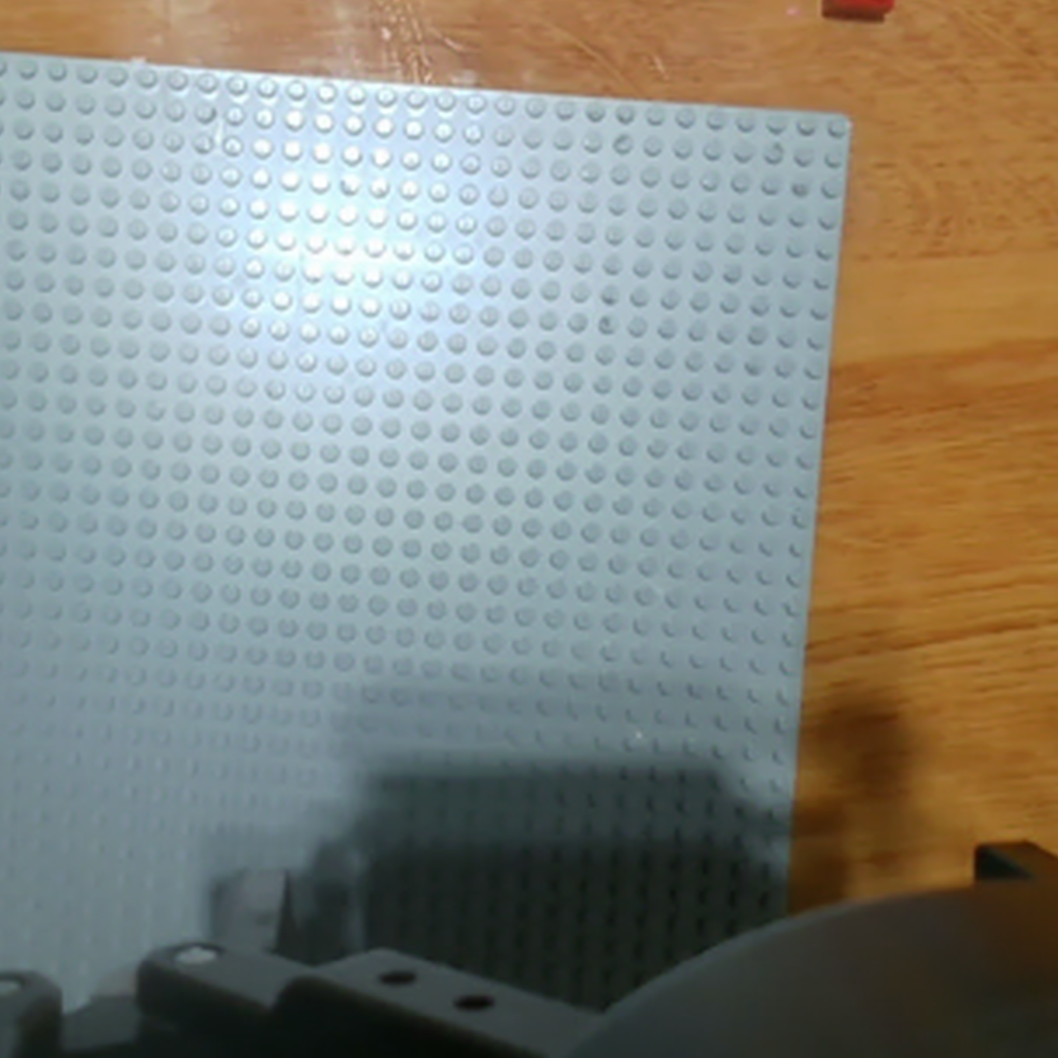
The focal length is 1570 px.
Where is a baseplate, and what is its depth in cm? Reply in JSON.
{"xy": [106, 471], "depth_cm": 42.5}
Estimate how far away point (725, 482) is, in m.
0.425
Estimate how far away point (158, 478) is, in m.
0.425
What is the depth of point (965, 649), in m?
0.428
